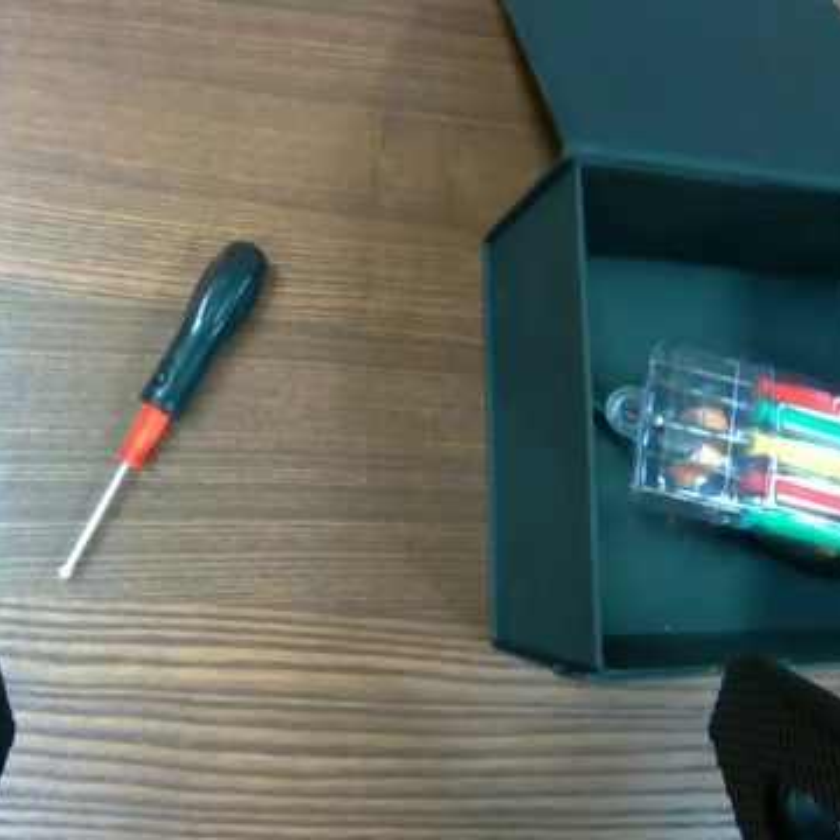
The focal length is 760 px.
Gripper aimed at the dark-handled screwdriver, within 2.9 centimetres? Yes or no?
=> no
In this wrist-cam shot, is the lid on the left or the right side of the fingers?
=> right
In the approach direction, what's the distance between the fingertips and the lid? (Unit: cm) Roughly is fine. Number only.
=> 27
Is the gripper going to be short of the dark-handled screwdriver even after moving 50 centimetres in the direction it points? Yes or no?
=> no
